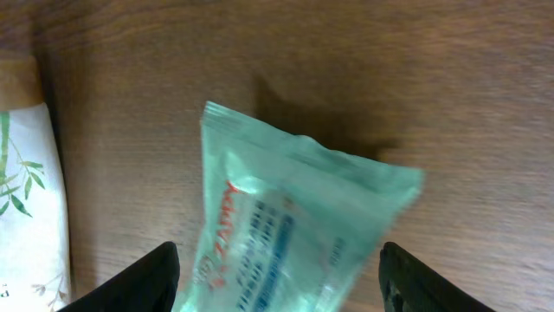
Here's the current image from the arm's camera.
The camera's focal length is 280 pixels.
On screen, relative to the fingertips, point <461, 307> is lower.
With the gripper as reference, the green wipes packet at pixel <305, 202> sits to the right.
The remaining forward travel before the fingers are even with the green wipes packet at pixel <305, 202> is 0.007 metres.
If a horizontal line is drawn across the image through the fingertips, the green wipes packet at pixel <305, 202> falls above it.
